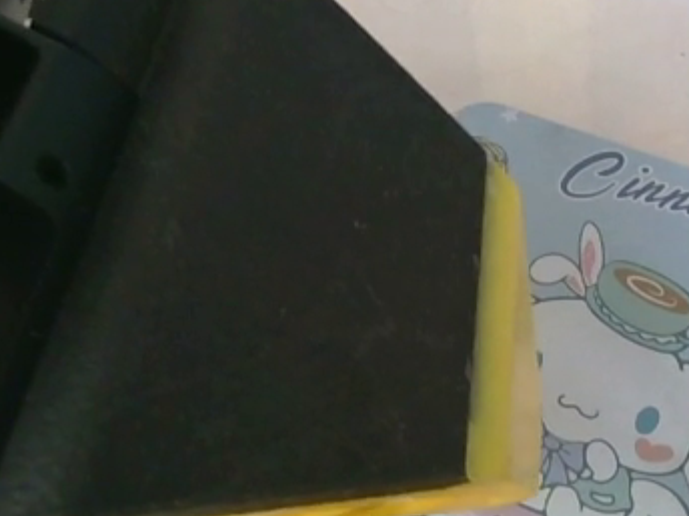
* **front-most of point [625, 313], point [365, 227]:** point [365, 227]
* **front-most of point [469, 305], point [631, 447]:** point [469, 305]
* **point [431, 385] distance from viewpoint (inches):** 3
